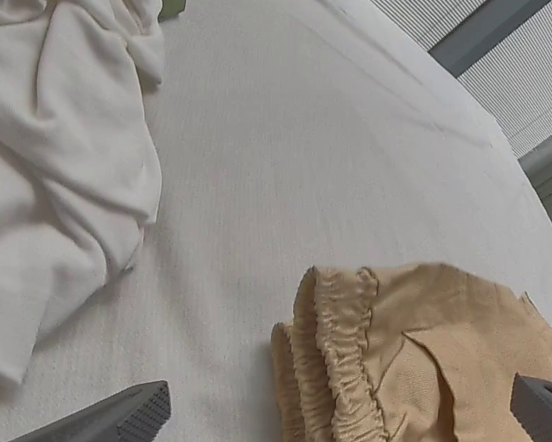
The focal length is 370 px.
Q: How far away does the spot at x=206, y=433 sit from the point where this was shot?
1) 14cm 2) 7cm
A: 1) 14cm
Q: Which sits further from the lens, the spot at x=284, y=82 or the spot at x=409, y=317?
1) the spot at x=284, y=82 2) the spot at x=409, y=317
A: 1) the spot at x=284, y=82
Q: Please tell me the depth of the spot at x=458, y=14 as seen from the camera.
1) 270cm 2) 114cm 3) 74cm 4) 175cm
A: 2) 114cm
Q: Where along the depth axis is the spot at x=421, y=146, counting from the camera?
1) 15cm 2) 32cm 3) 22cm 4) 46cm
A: 4) 46cm
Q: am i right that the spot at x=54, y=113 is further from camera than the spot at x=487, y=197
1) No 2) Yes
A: 1) No
